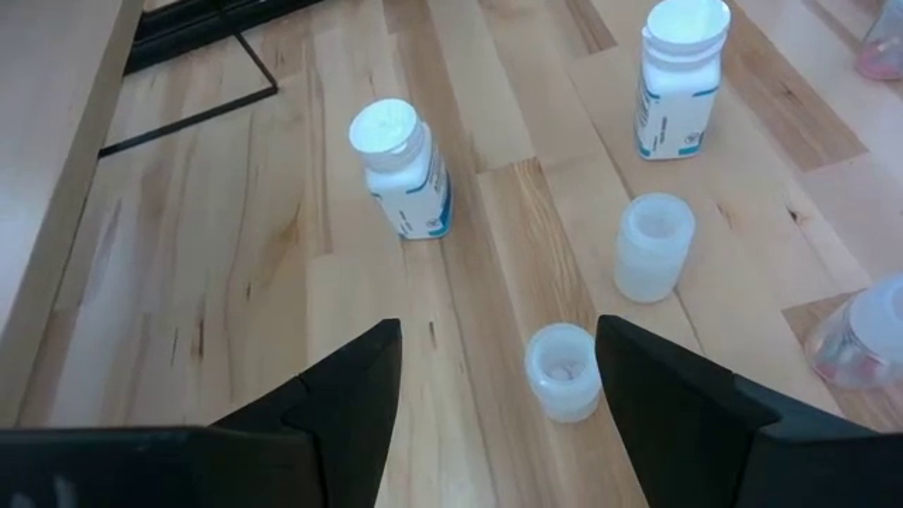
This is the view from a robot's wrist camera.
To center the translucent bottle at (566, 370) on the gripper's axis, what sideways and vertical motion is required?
35 mm right, 51 mm down.
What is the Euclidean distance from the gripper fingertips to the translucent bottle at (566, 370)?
88 mm.
